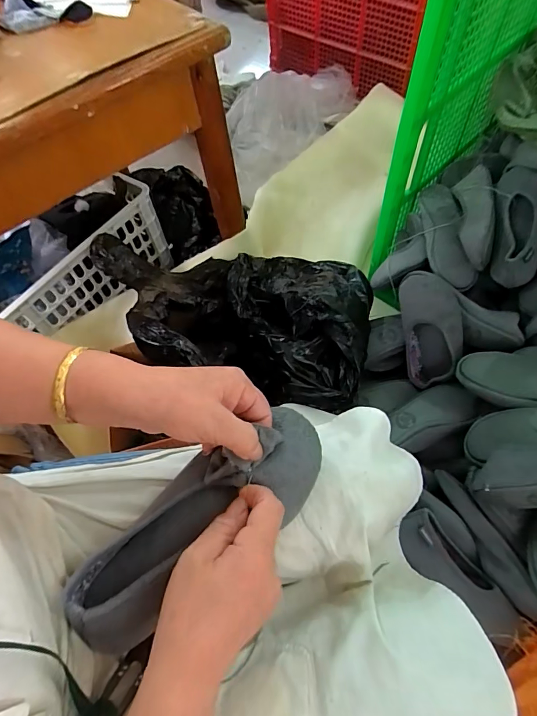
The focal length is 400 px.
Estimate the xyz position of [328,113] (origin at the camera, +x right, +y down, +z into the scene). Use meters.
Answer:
(0.201, -0.815, 1.365)

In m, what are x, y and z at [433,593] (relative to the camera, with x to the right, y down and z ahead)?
(0.161, 0.230, 0.374)

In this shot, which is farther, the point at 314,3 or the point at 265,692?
the point at 314,3

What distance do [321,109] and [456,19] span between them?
85.7cm

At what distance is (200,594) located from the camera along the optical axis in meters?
0.25

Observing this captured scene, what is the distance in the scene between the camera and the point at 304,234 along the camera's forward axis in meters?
1.12

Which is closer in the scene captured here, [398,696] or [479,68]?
[398,696]

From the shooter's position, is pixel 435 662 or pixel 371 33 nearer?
pixel 435 662

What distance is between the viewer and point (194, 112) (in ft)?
2.02

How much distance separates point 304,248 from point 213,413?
2.878 feet

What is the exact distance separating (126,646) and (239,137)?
1.29 m

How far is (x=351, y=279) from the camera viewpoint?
802mm

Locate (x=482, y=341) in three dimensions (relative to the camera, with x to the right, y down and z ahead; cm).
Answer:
(39.6, -2.9, 72.8)

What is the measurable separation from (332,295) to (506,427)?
0.35 metres

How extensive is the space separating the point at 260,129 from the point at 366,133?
329 millimetres

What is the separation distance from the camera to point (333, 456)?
0.37 metres

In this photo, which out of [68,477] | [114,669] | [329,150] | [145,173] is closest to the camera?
[114,669]

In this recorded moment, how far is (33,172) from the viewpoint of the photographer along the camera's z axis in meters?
0.51

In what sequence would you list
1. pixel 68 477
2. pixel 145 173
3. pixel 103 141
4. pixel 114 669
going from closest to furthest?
pixel 114 669 → pixel 68 477 → pixel 103 141 → pixel 145 173

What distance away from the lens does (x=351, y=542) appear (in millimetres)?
342

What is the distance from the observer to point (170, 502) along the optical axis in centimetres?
32.7

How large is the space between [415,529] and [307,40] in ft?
5.29

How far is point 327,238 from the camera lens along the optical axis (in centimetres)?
110.2
